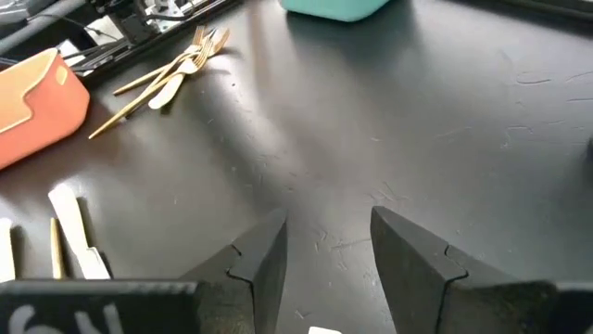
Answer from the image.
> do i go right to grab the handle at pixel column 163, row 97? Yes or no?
No
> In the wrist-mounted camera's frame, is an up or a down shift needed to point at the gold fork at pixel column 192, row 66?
Up
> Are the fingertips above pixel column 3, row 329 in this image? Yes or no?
Yes
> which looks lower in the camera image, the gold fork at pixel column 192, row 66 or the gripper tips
The gripper tips
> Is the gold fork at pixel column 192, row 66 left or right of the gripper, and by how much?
6.7 inches left
